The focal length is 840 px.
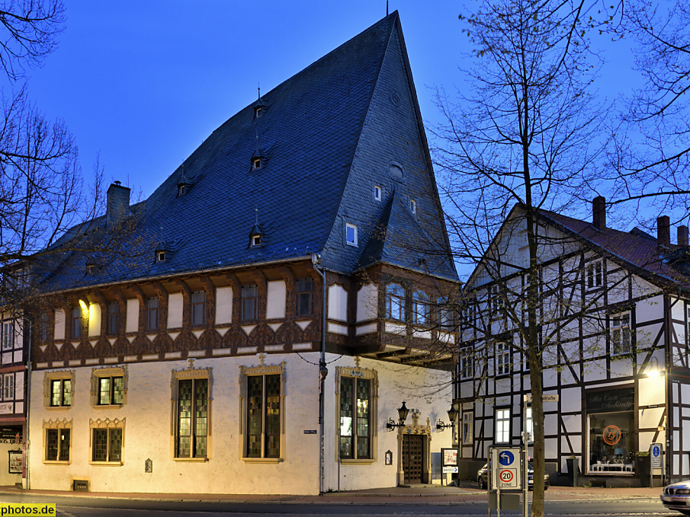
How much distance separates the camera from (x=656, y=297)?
3045 centimetres

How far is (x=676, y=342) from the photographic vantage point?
2996 cm

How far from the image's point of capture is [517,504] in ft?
40.4

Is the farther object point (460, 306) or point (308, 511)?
point (308, 511)

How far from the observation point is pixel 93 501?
27.4m

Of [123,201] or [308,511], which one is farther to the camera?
[123,201]

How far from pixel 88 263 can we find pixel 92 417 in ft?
61.4

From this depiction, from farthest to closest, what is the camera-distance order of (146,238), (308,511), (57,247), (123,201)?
(123,201)
(146,238)
(308,511)
(57,247)

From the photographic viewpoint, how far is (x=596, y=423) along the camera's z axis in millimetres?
32886

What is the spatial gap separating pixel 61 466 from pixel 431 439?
15.0 meters

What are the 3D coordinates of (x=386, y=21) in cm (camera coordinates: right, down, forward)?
(175, -990, 3494)

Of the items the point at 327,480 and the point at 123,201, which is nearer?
the point at 327,480

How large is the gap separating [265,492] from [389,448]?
15.2 feet

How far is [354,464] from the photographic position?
28096 millimetres

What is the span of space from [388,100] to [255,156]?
234 inches

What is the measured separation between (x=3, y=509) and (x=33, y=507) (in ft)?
7.75

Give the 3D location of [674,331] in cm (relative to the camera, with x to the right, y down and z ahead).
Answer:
(1188, 264, 2999)

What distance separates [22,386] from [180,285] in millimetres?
10785

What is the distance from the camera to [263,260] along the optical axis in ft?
95.5

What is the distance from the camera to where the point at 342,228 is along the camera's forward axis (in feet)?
96.5

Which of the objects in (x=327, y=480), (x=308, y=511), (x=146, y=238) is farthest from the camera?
(x=146, y=238)

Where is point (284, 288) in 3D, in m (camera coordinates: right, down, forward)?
(-2.07, 1.05, 28.90)

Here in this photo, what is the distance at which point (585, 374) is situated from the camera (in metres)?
32.4
